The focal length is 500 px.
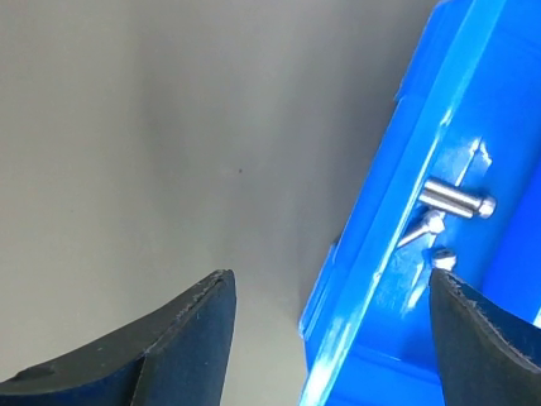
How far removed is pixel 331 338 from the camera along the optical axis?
0.181 metres

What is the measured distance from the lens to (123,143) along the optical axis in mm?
253

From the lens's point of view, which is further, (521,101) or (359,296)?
(521,101)

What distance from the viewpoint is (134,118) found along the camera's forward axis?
0.825 ft

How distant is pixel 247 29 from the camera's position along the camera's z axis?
244 mm

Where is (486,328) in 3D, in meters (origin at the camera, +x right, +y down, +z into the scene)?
(0.042, 0.024, 0.092)

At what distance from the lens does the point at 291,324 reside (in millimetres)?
269

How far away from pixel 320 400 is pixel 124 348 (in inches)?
4.59

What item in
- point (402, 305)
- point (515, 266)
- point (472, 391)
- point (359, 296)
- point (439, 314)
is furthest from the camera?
point (402, 305)

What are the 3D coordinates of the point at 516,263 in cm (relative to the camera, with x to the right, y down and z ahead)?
(12.5, 3.1, 23.8)

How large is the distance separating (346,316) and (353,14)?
0.149 metres

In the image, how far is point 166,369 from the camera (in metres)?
0.092

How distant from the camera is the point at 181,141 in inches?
9.95

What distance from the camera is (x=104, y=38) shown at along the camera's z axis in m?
0.245

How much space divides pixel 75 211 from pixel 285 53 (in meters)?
0.131

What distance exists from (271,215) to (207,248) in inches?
1.46

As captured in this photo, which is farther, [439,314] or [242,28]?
[242,28]

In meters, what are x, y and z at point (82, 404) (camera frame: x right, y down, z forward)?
(-0.023, 0.025, 0.064)

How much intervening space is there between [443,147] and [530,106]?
0.051 metres

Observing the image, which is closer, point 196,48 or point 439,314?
point 439,314

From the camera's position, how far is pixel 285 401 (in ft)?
0.909

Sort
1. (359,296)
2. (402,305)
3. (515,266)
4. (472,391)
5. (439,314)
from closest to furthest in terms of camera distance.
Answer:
(472,391), (439,314), (359,296), (515,266), (402,305)

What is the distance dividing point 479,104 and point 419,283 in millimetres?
100
